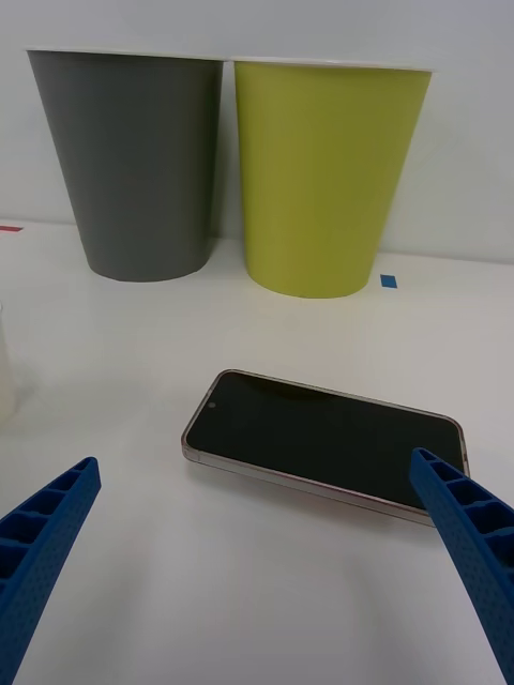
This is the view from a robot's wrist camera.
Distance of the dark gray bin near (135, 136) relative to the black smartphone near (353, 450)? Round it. Approx. 35cm
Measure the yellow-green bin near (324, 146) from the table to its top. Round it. Approx. 22cm
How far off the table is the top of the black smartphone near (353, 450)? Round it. Approx. 4cm
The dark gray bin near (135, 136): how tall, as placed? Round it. Approx. 22cm
